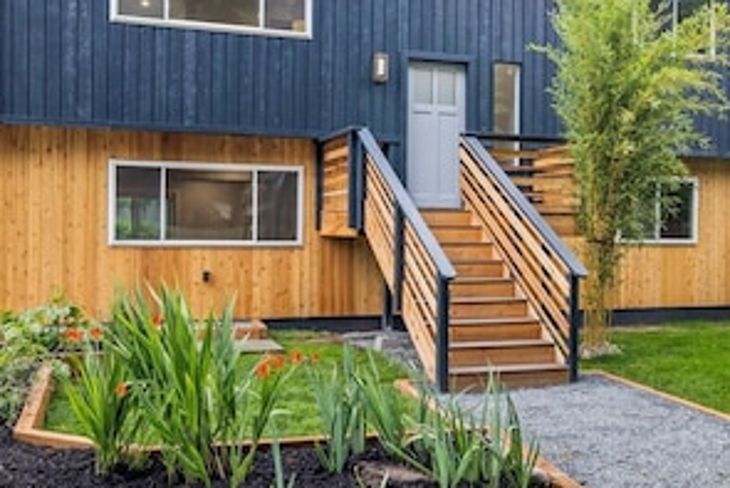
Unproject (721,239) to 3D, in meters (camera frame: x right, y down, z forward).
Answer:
(4.91, -0.07, 11.47)

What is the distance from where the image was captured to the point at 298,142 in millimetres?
9670

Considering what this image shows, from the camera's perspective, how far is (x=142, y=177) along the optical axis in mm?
9136

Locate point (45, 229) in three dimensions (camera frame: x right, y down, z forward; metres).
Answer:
(-3.39, -0.16, 8.81)

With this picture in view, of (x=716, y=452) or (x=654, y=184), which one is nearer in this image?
(x=716, y=452)

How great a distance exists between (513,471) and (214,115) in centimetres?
647

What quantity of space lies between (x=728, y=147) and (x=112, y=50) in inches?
314

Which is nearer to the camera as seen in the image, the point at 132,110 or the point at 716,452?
the point at 716,452

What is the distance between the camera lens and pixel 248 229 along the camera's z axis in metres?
9.45

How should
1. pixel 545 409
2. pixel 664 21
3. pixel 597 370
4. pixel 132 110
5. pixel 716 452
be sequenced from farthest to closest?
pixel 664 21
pixel 132 110
pixel 597 370
pixel 545 409
pixel 716 452

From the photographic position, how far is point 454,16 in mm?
10017

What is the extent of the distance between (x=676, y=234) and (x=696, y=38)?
4.12 meters

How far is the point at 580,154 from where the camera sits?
8035 millimetres

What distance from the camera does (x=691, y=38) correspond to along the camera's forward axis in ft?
25.4

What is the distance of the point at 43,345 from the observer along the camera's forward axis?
6.99 meters

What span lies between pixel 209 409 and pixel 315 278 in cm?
631

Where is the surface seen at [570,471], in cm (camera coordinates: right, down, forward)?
(104, 116, 422)

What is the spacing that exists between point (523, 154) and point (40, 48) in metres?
5.34

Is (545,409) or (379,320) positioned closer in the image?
(545,409)

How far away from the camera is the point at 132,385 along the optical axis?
3.42 m

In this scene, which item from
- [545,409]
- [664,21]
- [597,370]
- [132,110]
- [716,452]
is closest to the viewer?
[716,452]

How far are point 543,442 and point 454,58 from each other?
6.16 m

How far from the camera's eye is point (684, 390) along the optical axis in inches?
249
